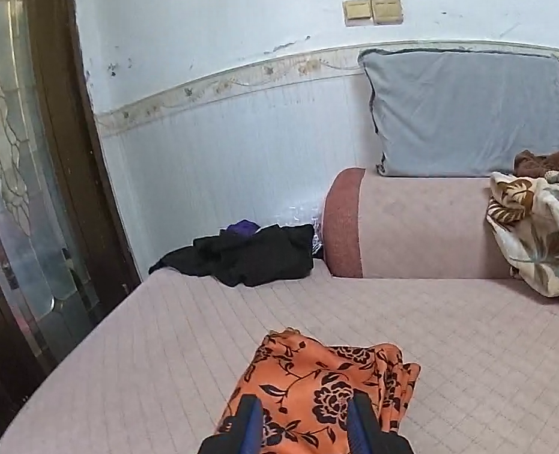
> Depth of point 305,366 from the viewer? Write numbers in words.
forty-six centimetres
> Is the camera more than 40 centimetres away from point 175,357?
yes
> Let me know the depth of the pink quilted sofa bed located at 504,393. Write numbers in words.
forty-one centimetres
> Depth reading at point 160,262? Write numbers in words.
one hundred seven centimetres
> depth of point 438,68
Write numbers in words.
eighty-four centimetres
> camera to point 322,433 distance pls
Write numbers in words.
thirty-six centimetres
